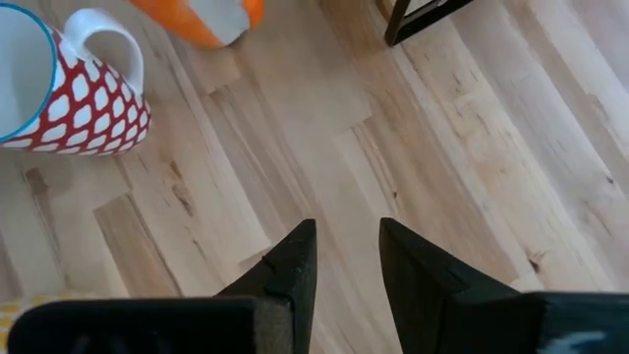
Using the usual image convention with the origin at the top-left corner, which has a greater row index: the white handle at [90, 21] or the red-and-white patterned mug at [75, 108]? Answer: the red-and-white patterned mug
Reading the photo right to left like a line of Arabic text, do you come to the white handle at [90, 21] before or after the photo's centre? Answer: after
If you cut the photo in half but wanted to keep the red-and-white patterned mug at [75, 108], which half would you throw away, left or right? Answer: right
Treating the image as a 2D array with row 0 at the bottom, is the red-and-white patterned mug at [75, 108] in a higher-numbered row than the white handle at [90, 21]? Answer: no
